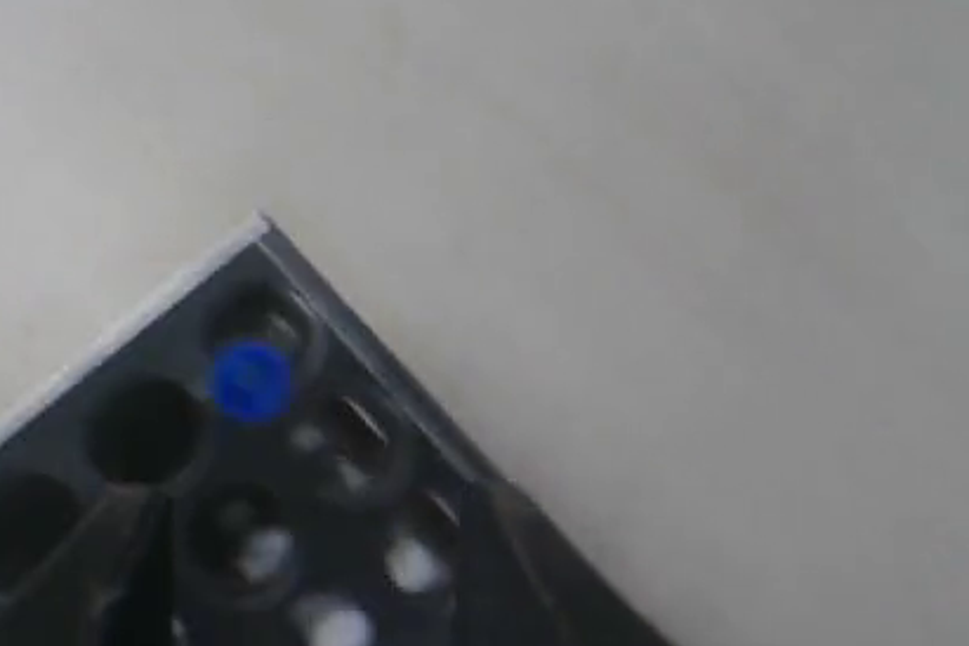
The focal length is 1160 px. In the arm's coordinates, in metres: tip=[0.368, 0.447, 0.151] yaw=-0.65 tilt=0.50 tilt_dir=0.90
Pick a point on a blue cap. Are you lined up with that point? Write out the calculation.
Blue cap: at (251, 376)
Going straight down, the gripper lands at: (305, 513)
Error right in the picture: about -0.009 m
Error up in the picture: about 0.021 m
Picture right, in the arm's axes = (cos(yaw), sin(yaw)) = (cos(-0.65), sin(-0.65)) = (0.796, -0.605)
Picture up, in the arm's axes = (-sin(yaw), cos(yaw)) = (0.605, 0.796)
Move = error right * picture right + error up * picture up = -0.009 * (0.796, -0.605) + 0.021 * (0.605, 0.796) = (0.006, 0.022) m
Target = tip + move = (0.368, 0.447) + (0.006, 0.022) = (0.374, 0.469) m
Length of the move = sqrt(0.006^2 + 0.022^2) = 0.023 m
Lined up (within 0.02 m)? 0.023 >= 0.02, so no
